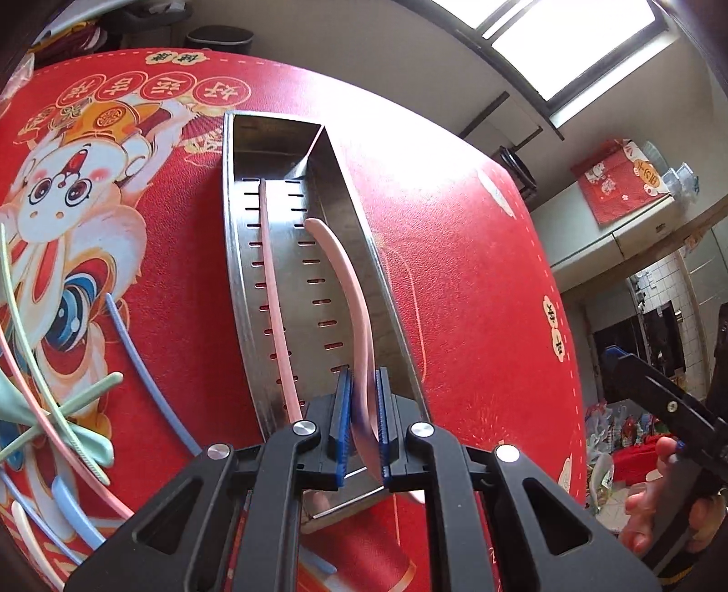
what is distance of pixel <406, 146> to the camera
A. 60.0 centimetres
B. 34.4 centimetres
B. 34.4 centimetres
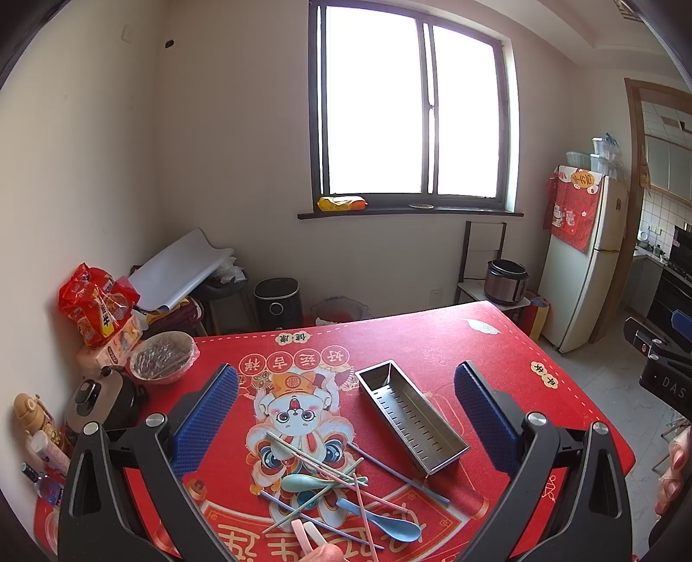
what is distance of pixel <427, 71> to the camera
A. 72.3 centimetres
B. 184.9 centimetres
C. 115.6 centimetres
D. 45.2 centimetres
C. 115.6 centimetres
